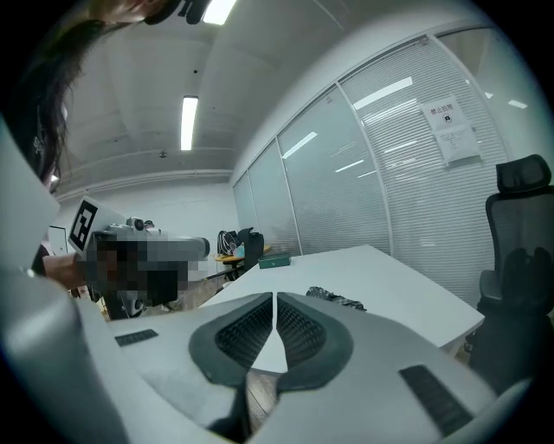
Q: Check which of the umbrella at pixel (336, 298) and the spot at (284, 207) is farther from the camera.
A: The spot at (284, 207)
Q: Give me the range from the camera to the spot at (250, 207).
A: 8.4 ft
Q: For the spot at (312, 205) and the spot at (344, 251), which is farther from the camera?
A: The spot at (312, 205)
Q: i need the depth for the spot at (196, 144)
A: 7.9 ft
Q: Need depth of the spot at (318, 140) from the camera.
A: 4.0 ft
